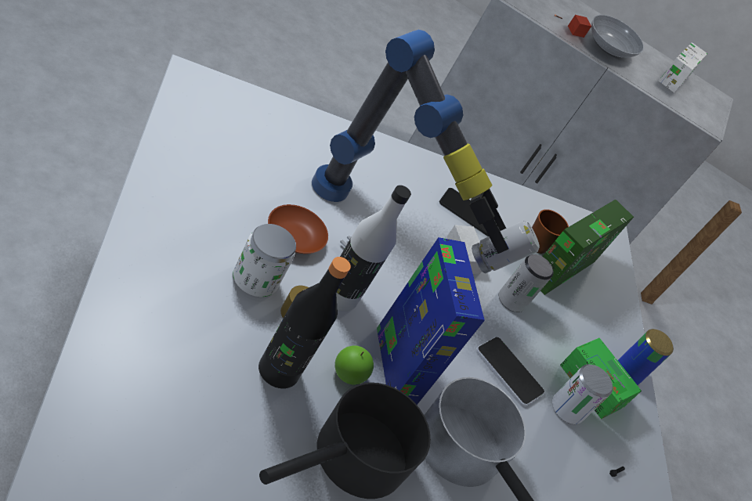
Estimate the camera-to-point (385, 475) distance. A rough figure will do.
5 feet
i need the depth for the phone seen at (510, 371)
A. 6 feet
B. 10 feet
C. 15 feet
A
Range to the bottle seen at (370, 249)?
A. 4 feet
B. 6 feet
B
